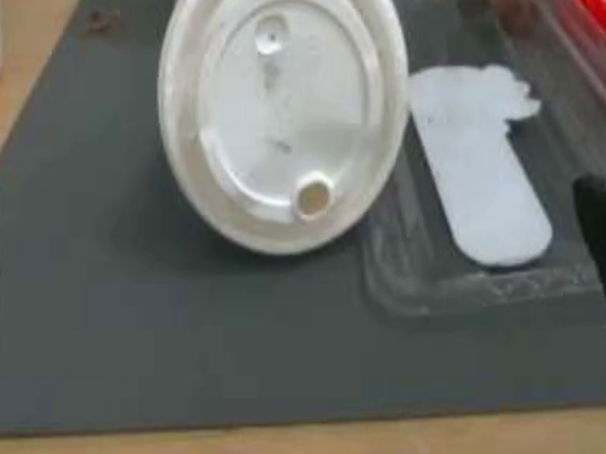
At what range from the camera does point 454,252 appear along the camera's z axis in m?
0.260

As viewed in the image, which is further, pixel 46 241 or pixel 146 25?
pixel 146 25

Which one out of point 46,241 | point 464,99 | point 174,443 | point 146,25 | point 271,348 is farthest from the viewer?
point 146,25

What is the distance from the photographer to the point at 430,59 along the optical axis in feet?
1.206

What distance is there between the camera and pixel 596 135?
11.52 inches

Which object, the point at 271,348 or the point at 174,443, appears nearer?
the point at 174,443

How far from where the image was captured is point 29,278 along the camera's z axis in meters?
0.266

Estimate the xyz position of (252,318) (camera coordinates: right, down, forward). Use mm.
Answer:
(-18, 24, 244)

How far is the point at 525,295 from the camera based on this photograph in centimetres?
23.0

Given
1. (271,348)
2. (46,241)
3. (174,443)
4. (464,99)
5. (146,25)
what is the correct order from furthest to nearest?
(146,25) > (464,99) > (46,241) > (271,348) > (174,443)

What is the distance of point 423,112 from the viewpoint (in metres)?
0.331

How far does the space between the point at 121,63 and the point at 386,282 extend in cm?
22.9

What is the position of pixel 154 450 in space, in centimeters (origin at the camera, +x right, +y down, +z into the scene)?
(-4.4, 4.9, 20.6)

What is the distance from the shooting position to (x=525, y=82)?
0.336 m

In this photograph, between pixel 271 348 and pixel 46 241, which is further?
pixel 46 241

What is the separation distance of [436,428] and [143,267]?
0.119m

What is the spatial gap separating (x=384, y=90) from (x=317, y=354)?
0.242 ft

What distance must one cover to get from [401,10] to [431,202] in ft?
0.458

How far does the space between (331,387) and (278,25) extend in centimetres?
9.2

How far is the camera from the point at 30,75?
40.6 centimetres

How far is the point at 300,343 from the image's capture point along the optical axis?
0.766 ft

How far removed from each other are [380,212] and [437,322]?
49 millimetres

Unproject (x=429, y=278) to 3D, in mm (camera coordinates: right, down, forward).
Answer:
(43, 13, 250)
